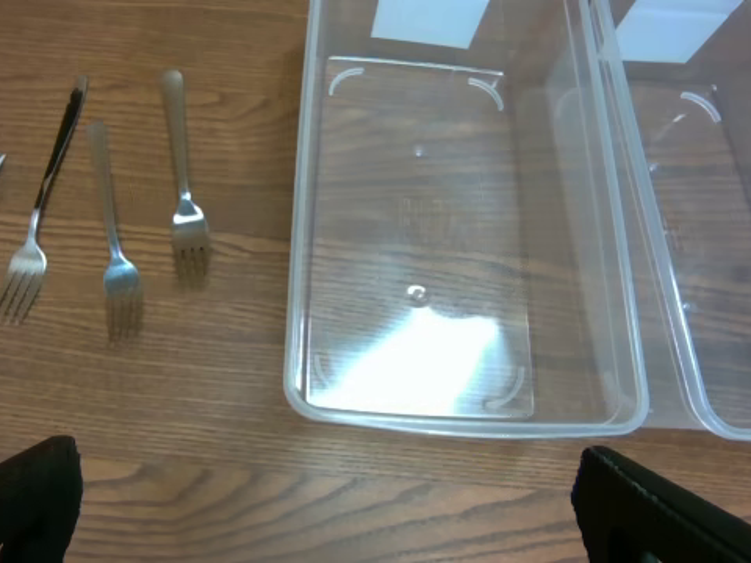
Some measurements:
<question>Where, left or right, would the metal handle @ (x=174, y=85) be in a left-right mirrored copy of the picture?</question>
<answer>Right.</answer>
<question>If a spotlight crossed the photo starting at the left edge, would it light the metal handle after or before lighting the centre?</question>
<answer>Before.</answer>
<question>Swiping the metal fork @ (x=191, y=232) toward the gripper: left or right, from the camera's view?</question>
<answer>Right.</answer>
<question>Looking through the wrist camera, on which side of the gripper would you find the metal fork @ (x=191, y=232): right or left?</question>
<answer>Left.</answer>
